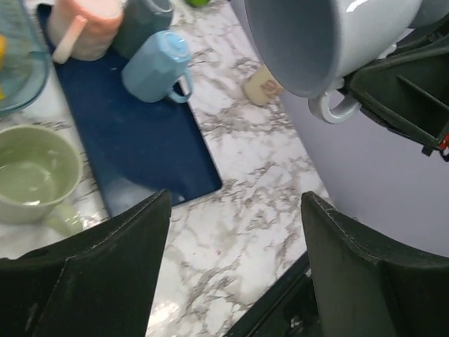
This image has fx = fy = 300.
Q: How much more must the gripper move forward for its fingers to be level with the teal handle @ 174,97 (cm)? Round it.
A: About 36 centimeters
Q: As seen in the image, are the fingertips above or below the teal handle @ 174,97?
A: Below
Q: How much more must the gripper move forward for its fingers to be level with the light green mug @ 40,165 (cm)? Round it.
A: About 15 centimeters
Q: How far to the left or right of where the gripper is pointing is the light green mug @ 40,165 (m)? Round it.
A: Left by 0.25 meters
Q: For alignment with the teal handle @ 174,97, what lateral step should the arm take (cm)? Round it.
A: Left by 13 centimeters
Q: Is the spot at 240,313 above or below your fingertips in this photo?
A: Below
